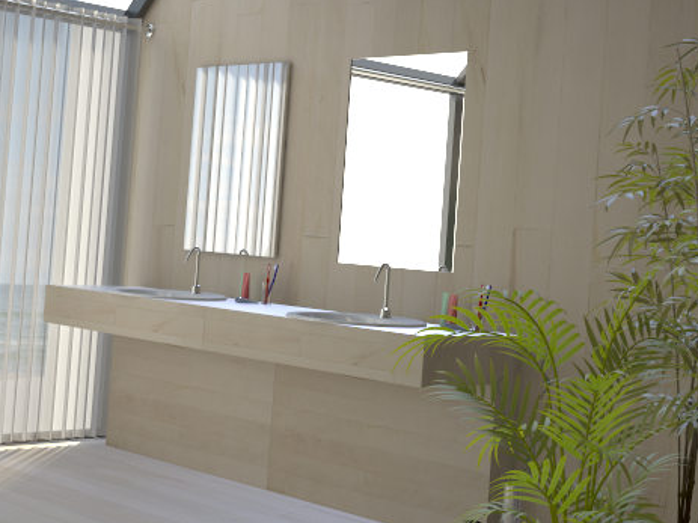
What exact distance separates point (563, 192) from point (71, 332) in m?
2.74

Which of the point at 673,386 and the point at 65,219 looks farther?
the point at 65,219

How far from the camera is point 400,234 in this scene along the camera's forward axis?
539 centimetres

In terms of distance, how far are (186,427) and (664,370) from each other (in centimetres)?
310

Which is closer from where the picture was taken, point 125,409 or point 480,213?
point 480,213

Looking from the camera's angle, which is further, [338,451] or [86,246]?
[86,246]

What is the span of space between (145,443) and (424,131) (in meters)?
2.12

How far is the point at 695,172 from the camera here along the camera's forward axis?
3691mm

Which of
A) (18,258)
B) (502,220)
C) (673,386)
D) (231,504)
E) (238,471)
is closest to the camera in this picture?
(673,386)

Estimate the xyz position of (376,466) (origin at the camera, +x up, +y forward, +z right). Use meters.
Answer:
(-0.80, 5.25, 0.11)

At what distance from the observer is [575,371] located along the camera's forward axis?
4.75 metres

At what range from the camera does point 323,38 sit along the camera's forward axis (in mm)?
5762

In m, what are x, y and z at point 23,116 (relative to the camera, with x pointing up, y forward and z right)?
(0.67, 6.21, -1.51)

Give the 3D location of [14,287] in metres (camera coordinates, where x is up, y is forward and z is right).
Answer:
(-0.12, 6.27, -1.56)

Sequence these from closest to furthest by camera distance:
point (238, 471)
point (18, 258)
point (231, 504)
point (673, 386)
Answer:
point (673, 386), point (231, 504), point (238, 471), point (18, 258)

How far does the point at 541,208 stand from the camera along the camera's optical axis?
4875mm

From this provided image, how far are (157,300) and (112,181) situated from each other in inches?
44.7

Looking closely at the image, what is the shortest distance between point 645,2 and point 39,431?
11.7ft

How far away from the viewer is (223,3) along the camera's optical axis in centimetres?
627

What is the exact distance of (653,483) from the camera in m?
4.50

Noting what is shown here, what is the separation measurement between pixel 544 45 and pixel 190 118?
83.9 inches

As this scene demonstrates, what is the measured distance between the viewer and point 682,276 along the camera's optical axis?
3393 millimetres

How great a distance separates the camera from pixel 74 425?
652 cm
